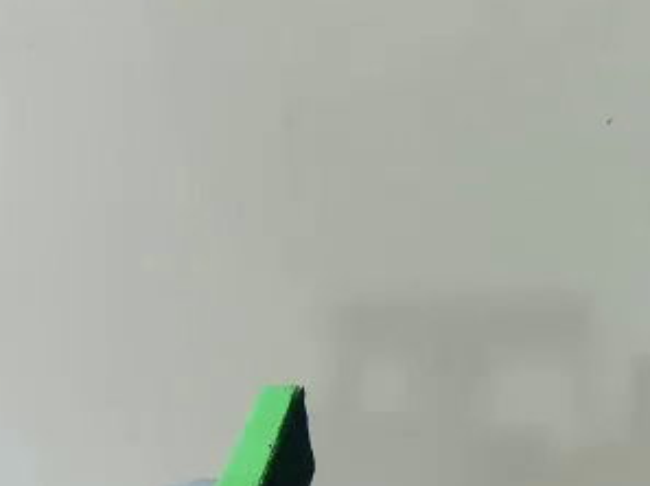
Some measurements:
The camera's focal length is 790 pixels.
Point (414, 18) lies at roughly 25.0 centimetres from the camera.
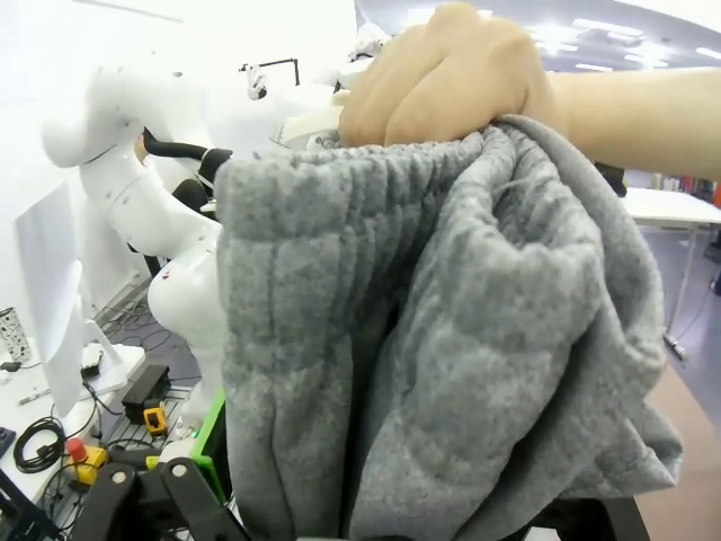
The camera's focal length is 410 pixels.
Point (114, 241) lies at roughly 302.0 centimetres from the camera.
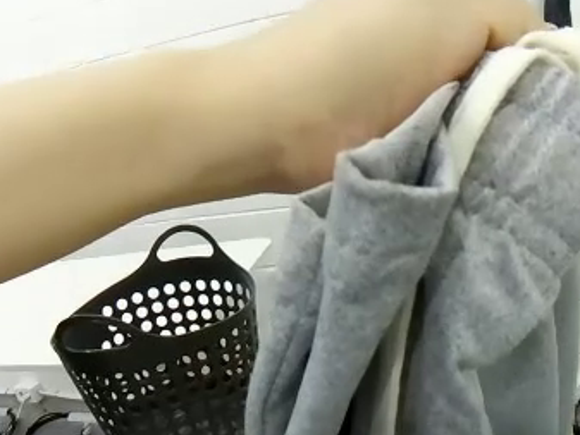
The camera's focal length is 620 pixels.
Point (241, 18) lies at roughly 179.1 centimetres from the camera.
